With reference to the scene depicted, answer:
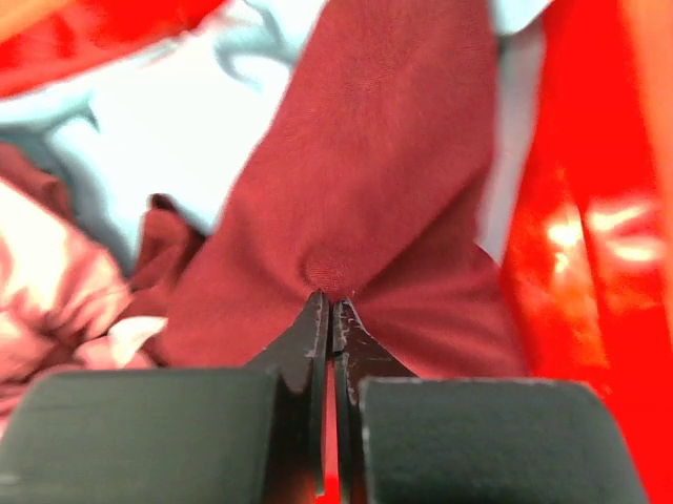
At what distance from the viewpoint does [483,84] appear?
0.570 ft

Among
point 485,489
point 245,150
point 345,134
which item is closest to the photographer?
point 485,489

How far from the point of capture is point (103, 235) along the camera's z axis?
23.9 cm

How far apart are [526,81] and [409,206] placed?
0.09 meters

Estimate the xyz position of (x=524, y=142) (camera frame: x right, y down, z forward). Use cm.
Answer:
(9.3, -5.7, 20.3)

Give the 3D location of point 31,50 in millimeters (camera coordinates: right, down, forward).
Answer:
(-143, -96, 190)

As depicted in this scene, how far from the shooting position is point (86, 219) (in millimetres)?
236

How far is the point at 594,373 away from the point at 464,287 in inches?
4.35

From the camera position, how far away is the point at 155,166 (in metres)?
0.20

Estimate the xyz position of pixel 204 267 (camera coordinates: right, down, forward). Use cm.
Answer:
(-5.7, 0.5, 17.4)

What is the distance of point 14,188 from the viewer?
0.21 m

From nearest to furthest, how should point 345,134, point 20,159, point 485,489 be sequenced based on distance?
point 485,489, point 345,134, point 20,159

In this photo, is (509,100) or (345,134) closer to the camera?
(345,134)

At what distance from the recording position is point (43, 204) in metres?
0.22

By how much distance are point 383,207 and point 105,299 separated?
175 millimetres

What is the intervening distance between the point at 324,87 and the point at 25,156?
17.7 cm

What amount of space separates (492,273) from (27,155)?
0.853 ft

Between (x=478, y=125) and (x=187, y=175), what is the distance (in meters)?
0.14

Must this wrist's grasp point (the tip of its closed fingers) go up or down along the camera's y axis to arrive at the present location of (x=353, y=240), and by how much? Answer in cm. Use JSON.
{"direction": "up", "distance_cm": 2.5}

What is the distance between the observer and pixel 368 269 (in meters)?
0.16

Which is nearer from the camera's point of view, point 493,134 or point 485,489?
point 485,489

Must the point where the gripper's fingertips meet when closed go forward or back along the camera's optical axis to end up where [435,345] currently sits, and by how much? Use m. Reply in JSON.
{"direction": "forward", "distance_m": 0.029}

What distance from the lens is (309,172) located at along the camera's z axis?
16.2cm

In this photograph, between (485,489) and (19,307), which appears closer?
(485,489)

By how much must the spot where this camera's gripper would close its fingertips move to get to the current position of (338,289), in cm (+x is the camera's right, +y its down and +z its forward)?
(0.2, -0.7, 0.1)

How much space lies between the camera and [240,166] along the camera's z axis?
18.7cm

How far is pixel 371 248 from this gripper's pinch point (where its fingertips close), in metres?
0.03
